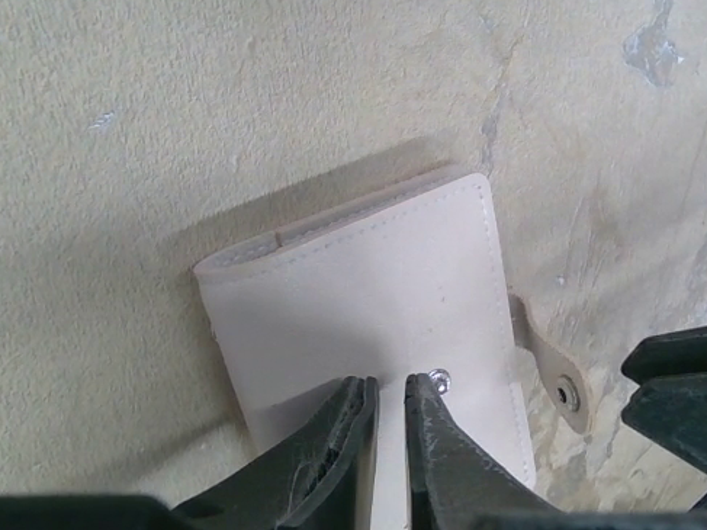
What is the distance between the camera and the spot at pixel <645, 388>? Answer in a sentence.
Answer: The depth is 136 millimetres.
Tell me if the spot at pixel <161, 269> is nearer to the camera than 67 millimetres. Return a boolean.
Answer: False
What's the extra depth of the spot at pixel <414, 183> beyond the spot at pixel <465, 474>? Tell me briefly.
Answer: Around 78 millimetres deeper.
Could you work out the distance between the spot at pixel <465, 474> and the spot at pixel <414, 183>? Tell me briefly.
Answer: Looks like 93 millimetres.
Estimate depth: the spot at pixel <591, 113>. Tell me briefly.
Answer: 199 millimetres or so.
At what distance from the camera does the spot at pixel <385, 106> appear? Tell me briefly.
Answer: Roughly 156 millimetres.
